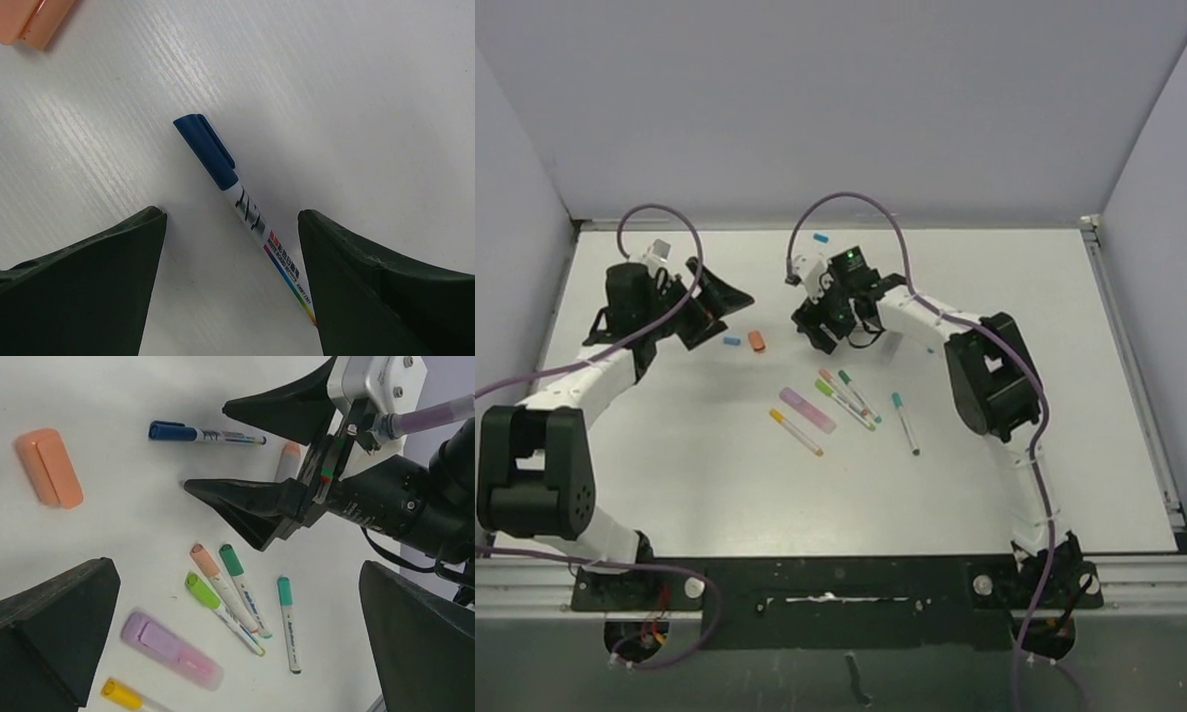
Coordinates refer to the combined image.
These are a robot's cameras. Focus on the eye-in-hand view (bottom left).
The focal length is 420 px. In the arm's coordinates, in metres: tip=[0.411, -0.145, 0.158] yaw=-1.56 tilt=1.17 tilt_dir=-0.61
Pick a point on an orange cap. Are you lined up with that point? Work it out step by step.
Orange cap: pixel (51, 468)
Spot straight below the gripper: (31, 541)
Offset right in the image ~ 0.002 m
Offset up in the image ~ 0.041 m
Image right, in the arm's axes = (cos(yaw), sin(yaw)) = (cos(-1.56), sin(-1.56)) = (0.011, -1.000)
Image up, in the arm's axes = (-sin(yaw), cos(yaw)) = (1.000, 0.011)
Move = offset right * image right + offset up * image up = 0.002 * (0.011, -1.000) + 0.041 * (1.000, 0.011) = (0.041, -0.002) m
Goal = tip + move = (0.411, -0.145) + (0.041, -0.002) = (0.452, -0.147) m
Distance to move = sqrt(0.041**2 + (-0.002)**2) = 0.041 m
Lined up (within 0.02 m)? 0.041 >= 0.02, so no
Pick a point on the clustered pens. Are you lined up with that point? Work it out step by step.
Clustered pens: pixel (243, 594)
Spot straight below the gripper: (31, 541)
Offset right in the image ~ 0.199 m
Offset up in the image ~ -0.065 m
Image right, in the arm's axes = (cos(yaw), sin(yaw)) = (cos(-1.56), sin(-1.56)) = (0.011, -1.000)
Image up, in the arm's axes = (-sin(yaw), cos(yaw)) = (1.000, 0.011)
Move = offset right * image right + offset up * image up = 0.199 * (0.011, -1.000) + (-0.065) * (1.000, 0.011) = (-0.063, -0.200) m
Goal = tip + move = (0.411, -0.145) + (-0.063, -0.200) = (0.348, -0.345) m
Distance to move = sqrt((-0.063)**2 + (-0.200)**2) = 0.210 m
Lined up (within 0.02 m)? 0.210 >= 0.02, so no
